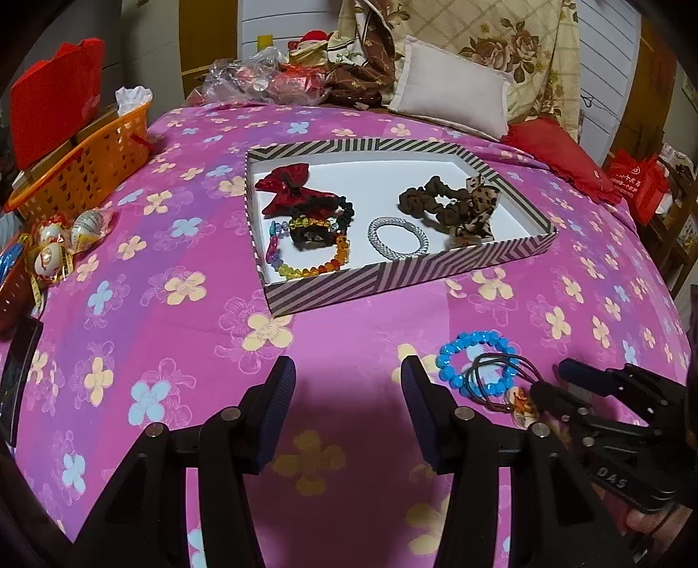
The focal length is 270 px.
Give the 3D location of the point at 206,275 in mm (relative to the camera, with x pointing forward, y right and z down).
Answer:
(210, -124, -15)

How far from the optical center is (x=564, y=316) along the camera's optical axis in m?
0.21

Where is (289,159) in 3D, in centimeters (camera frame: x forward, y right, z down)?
(31.0, -7.7, -17.2)

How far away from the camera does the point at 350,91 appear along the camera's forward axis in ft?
2.14

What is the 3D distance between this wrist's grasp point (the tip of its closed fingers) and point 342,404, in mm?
43

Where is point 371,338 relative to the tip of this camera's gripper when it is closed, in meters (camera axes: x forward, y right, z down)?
(0.056, 0.016, -0.003)

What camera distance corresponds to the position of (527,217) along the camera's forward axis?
0.29 m

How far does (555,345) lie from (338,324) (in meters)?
0.20

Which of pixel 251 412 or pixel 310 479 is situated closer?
pixel 251 412

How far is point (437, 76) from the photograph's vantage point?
0.64 metres

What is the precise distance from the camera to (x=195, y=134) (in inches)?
16.52

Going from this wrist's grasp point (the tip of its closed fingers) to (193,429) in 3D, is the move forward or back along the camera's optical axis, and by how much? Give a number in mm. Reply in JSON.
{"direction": "back", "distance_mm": 61}

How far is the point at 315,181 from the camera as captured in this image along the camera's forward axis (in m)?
0.30

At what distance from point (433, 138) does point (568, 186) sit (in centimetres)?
39.8

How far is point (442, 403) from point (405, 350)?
0.10 meters

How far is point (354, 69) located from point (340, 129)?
435 millimetres

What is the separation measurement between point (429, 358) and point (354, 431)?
73 mm

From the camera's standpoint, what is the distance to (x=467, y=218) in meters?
0.24

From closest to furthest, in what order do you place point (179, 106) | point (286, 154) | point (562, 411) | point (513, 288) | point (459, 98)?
1. point (562, 411)
2. point (513, 288)
3. point (286, 154)
4. point (459, 98)
5. point (179, 106)

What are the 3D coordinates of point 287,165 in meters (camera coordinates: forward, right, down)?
(0.296, -0.075, -0.156)

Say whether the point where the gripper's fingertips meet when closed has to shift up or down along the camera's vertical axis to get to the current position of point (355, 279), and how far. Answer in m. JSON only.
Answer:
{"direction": "up", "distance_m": 0.044}

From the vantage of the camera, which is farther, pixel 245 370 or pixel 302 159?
pixel 302 159

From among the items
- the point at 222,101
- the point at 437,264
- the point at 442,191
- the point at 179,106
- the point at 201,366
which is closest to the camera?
the point at 201,366

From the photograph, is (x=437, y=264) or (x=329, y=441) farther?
(x=437, y=264)

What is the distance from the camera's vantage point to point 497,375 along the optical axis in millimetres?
173

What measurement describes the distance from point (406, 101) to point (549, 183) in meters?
0.50

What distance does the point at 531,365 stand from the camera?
17.3 cm
